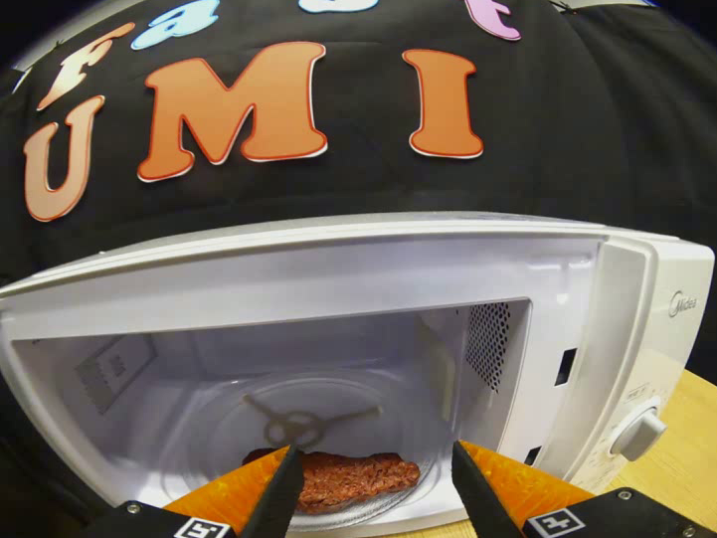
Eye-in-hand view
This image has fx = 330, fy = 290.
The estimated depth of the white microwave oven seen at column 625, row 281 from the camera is 9.4 cm.
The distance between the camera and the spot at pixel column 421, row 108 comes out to 51.7 cm.
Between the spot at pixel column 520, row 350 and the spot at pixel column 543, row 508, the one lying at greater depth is the spot at pixel column 520, row 350.
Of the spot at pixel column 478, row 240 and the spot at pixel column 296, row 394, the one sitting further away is the spot at pixel column 296, row 394.
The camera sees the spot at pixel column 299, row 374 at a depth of 34.2 cm.
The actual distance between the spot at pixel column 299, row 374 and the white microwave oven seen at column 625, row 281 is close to 33.3 cm.
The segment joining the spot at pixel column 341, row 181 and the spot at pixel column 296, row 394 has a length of 38.9 cm.
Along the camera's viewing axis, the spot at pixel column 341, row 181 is 52.4 cm out.
